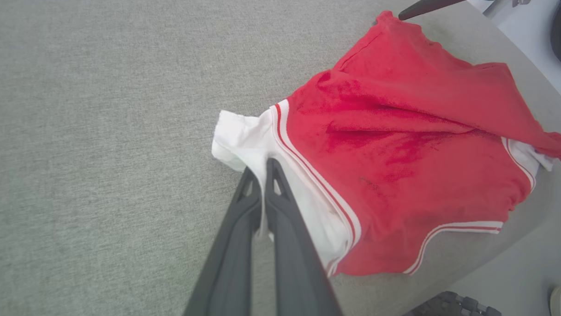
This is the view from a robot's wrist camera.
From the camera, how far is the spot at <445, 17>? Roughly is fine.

0.39 meters.

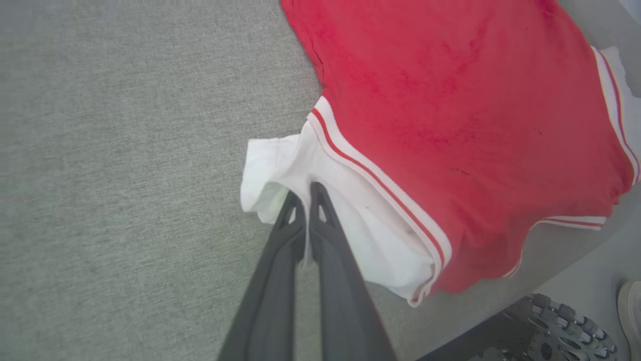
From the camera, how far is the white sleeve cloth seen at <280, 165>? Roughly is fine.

0.15 meters.

